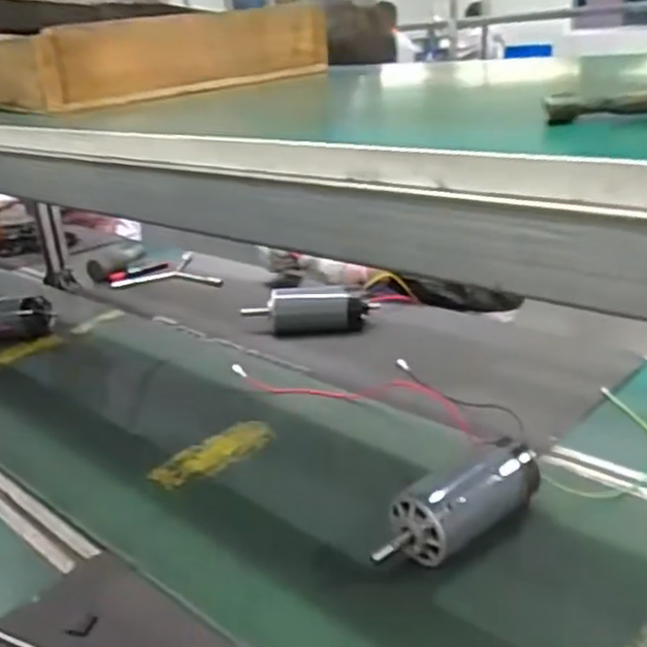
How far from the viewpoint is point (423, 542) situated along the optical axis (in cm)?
65.8

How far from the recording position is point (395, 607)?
0.607 meters

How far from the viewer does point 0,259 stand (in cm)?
174.0

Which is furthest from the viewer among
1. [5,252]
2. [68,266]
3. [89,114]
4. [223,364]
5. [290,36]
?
[5,252]

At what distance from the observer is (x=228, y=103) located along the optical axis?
0.697m

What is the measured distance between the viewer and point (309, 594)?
63.3cm

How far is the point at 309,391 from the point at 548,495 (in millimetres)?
367

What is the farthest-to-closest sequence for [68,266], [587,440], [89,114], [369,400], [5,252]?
[5,252] → [68,266] → [369,400] → [587,440] → [89,114]

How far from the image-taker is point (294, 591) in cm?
63.8

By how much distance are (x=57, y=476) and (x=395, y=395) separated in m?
0.428

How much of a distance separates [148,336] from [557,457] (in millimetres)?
700

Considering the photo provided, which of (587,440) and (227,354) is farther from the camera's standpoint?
(227,354)

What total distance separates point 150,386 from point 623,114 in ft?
2.694

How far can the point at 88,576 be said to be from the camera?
2.216 ft

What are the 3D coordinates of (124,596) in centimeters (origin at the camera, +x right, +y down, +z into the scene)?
(-17.7, 24.4, 64.0)

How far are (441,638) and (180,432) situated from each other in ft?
1.553

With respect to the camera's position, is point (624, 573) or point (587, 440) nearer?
point (624, 573)

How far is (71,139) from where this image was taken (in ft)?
1.647

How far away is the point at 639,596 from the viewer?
61.8cm

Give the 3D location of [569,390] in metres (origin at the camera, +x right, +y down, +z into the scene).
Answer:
(0.322, 0.088, 0.970)

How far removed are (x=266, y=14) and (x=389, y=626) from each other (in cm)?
55.1

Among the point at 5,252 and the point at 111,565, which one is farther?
the point at 5,252

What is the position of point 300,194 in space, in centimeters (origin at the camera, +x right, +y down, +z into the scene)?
(-1.1, -6.4, 36.7)
